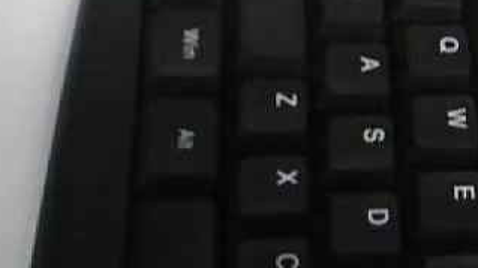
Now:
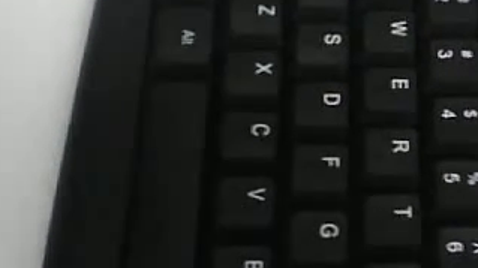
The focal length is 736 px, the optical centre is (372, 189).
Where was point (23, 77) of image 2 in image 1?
out of view
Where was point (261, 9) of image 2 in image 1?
[279, 98]
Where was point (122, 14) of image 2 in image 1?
[96, 109]
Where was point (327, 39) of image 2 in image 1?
[366, 136]
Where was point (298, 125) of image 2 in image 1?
[337, 255]
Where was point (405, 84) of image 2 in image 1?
[471, 193]
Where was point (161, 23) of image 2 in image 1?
[150, 118]
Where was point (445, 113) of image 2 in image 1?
out of view
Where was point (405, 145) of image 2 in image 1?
out of view
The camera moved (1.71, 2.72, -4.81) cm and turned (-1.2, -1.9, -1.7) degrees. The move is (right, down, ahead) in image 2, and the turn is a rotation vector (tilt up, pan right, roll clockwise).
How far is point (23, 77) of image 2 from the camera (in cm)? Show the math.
Same point in image 1: out of view, so can't triangulate
Depth by eye ≈ 21.4 cm
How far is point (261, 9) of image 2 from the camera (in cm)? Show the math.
Same point in image 1: (279, 98)
Lens distortion: small
Corrected for the turn = (279, 98) rotated by (1.2, 1.9, 1.7) degrees = (306, 80)
Disparity in y = 80 - 9 = 71 px
Pixels from centre = 80 - 189 = -109 px
Depth = (focal length * move down - pixels from centre * move ahead) / disparity = (736 * 2.72 - (-109) * (-4.81)) / 71 = (2001.92 - 524.29) / 71 = 1477.63 / 71 = 20.8 cm
